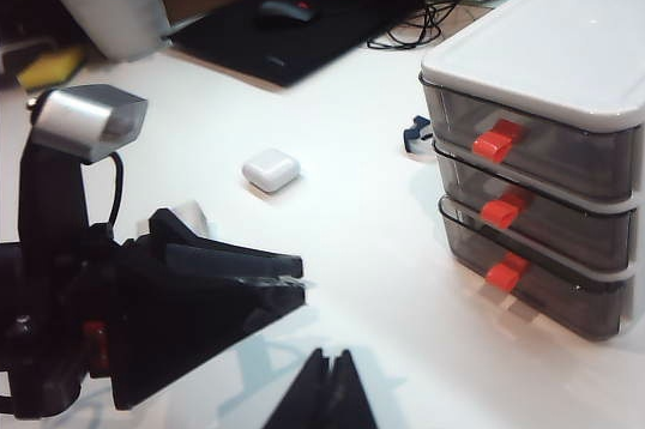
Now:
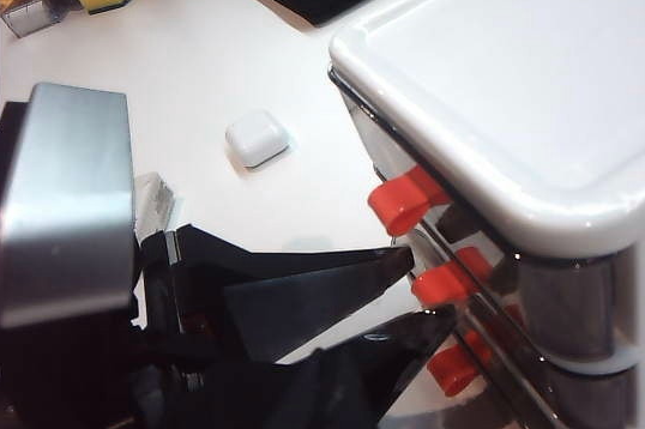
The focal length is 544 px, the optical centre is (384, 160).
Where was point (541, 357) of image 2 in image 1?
[586, 214]
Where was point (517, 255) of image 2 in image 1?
[586, 134]
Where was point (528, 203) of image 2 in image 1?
[593, 109]
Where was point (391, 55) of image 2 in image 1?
[471, 65]
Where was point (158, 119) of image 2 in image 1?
[157, 171]
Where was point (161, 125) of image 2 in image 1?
[162, 175]
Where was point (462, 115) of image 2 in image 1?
[535, 84]
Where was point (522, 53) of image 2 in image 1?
[551, 56]
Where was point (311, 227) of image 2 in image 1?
[344, 227]
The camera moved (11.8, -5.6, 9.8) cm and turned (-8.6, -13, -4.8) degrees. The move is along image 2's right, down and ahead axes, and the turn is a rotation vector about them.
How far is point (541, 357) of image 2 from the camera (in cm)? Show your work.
In image 1: (586, 214)
Lens distortion: small
With the camera's turn undone = (586, 214) rotated by (8.6, 13, 4.8) degrees = (738, 158)
Disparity in y = 158 - 357 = -199 px
Pixels from centre = 158 - 160 = -2 px
Depth = (focal length * move down - pixels from centre * move ahead) / disparity = (544 * (-5.6) - (-2) * 9.8) / (-199) = (-3046.4 - (-19.6)) / (-199) = -3026.8 / (-199) = 15.2 cm
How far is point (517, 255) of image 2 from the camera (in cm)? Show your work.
In image 1: (586, 134)
Lens distortion: small
With the camera's turn undone = (586, 134) rotated by (8.6, 13, 4.8) degrees = (753, 68)
Disparity in x = 753 - 517 = 236 px
Pixels from centre = 753 - 384 = 369 px
Depth = (focal length * move right - pixels from centre * move ahead) / disparity = (544 * 11.8 - 369 * 9.8) / 236 = (6419.2 - 3616.2) / 236 = 2803 / 236 = 11.9 cm
